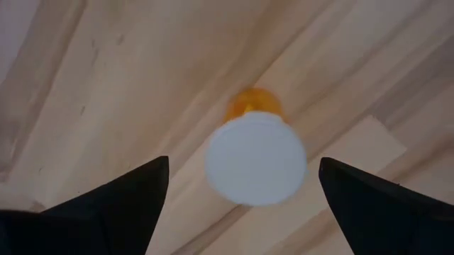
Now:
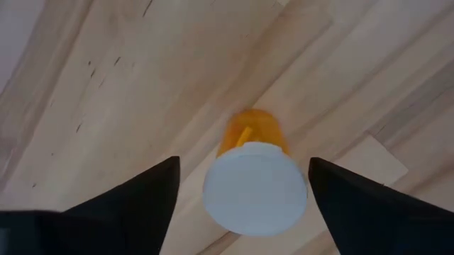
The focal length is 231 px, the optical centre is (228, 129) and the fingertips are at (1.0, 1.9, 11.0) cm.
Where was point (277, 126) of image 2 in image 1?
[277, 104]
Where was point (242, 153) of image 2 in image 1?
[244, 121]
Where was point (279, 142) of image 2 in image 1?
[279, 114]
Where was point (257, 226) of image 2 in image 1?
[256, 194]
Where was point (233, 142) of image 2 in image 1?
[235, 116]
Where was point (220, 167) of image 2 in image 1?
[223, 136]
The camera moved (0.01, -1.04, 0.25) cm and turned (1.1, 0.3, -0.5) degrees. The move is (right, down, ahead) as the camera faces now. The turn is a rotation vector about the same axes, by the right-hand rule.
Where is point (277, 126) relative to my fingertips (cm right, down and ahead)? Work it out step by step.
Match in image 1: (277, 104)
Lens distortion: small
Corrected for the turn = (277, 104) rotated by (-1.1, -0.3, 0.5) degrees = (276, 109)
Parallax in y = 109 - 126 = -17 px
Pixels from centre = 109 - 129 = -20 px
Depth = (focal length * move down - pixels from centre * move ahead) / parallax = (231 * (-1.04) - (-20) * 0.25) / (-17) = (-240.24 - (-5)) / (-17) = -235.24 / (-17) = 13.8 cm
Right of the camera = (x - centre x) * depth / focal length = (277 - 228) * 13.8 / 231 = 2.9 cm
Down from the camera = (y - centre y) * depth / focal length = (126 - 129) * 13.8 / 231 = -0.2 cm
From the fingertips = (right, down, depth) - fingertips = (2.9, -0.2, 13.8) - (1.0, 1.9, 11.0) = (1.9, -2.1, 2.8) cm
Between the fingers? no
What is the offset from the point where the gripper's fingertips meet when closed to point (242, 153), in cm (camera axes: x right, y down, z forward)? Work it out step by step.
Match in image 1: (244, 121)
Lens distortion: small
Corrected for the turn = (244, 121) rotated by (-1.1, -0.3, 0.5) degrees = (243, 126)
Parallax in y = 126 - 153 = -27 px
Pixels from centre = 126 - 129 = -3 px
Depth = (focal length * move down - pixels from centre * move ahead) / parallax = (231 * (-1.04) - (-3) * 0.25) / (-27) = (-240.24 - (-0.75)) / (-27) = -239.49 / (-27) = 8.9 cm
Right of the camera = (x - centre x) * depth / focal length = (242 - 228) * 8.9 / 231 = 0.5 cm
Down from the camera = (y - centre y) * depth / focal length = (153 - 129) * 8.9 / 231 = 0.9 cm
From the fingertips = (right, down, depth) - fingertips = (0.5, 0.9, 8.9) - (1.0, 1.9, 11.0) = (-0.5, -1.0, -2.1) cm
Between the fingers? maybe
